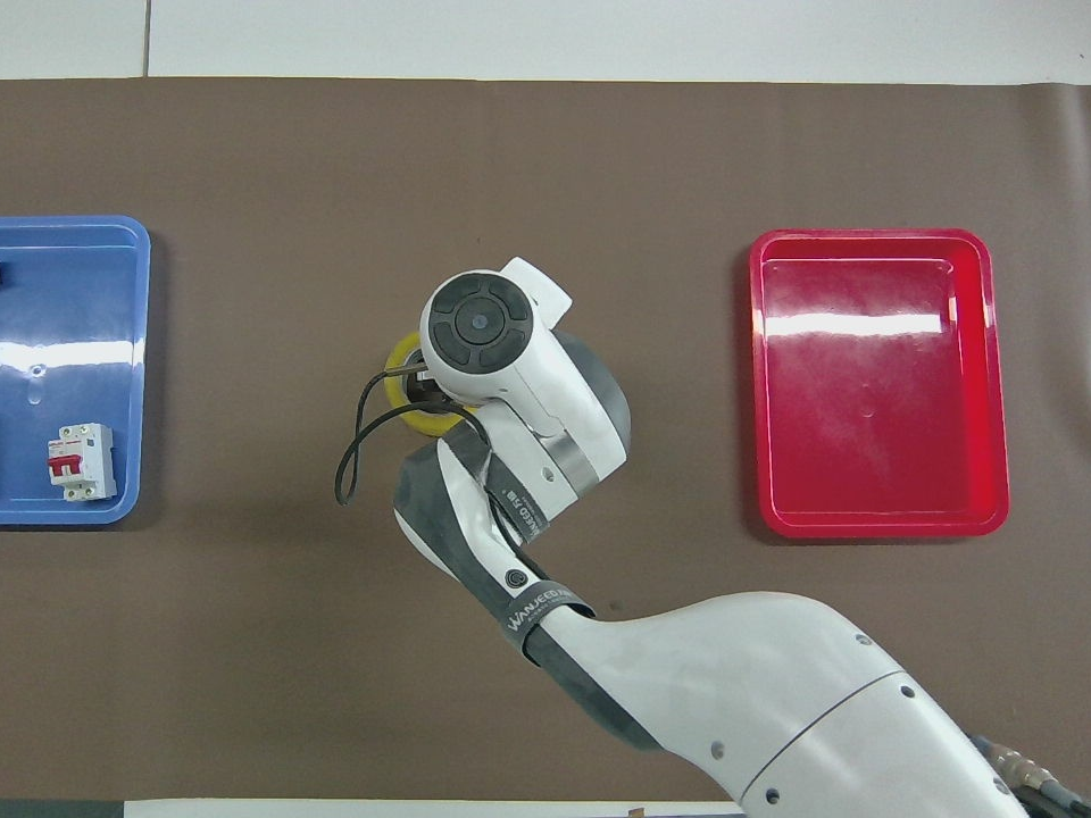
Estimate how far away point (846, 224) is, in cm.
87.8
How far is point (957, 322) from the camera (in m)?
0.858
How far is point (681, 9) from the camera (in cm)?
91.8
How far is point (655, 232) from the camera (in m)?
0.881
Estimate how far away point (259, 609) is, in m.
0.839
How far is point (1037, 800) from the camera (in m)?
0.389
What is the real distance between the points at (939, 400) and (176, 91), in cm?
92.0
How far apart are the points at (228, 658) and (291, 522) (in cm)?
15.8
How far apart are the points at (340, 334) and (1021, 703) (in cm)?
82.4
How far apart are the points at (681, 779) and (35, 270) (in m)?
0.896
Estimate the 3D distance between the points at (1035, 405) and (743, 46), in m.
0.519
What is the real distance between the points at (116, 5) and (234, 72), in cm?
16.7
